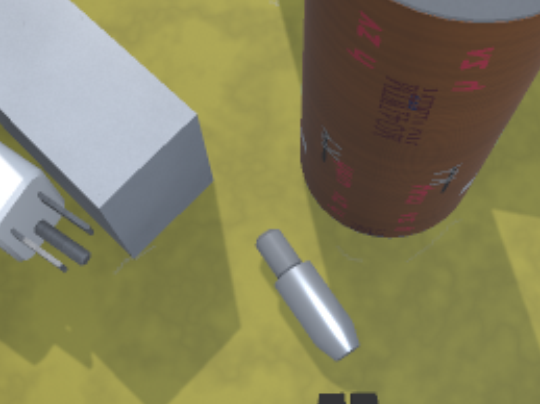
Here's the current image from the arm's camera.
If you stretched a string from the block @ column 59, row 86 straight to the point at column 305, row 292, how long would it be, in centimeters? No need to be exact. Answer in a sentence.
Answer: Between the block @ column 59, row 86 and the point at column 305, row 292, the distance is 9 centimeters.
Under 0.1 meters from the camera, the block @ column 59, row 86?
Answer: no
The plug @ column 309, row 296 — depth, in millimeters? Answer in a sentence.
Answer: From the lens, the plug @ column 309, row 296 is about 235 millimeters away.
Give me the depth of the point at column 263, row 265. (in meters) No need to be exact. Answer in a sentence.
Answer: The point at column 263, row 265 sits 0.25 meters from the camera.
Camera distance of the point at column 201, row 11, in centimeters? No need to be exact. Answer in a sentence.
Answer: From the viewpoint of this photo, the point at column 201, row 11 is 28 centimeters away.
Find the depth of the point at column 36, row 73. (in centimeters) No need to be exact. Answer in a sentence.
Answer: The camera is separated from the point at column 36, row 73 by 22 centimeters.
